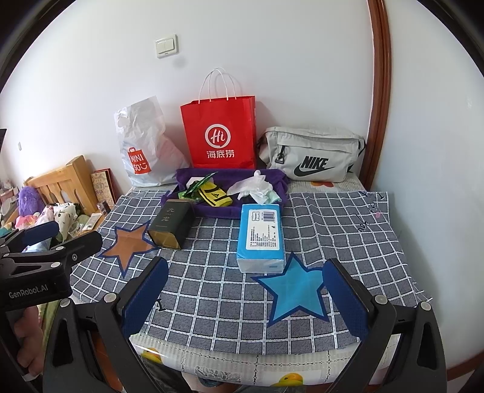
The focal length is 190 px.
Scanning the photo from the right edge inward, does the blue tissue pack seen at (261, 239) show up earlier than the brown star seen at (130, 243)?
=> Yes
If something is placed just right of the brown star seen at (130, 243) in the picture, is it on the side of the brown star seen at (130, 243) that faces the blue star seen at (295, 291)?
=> Yes
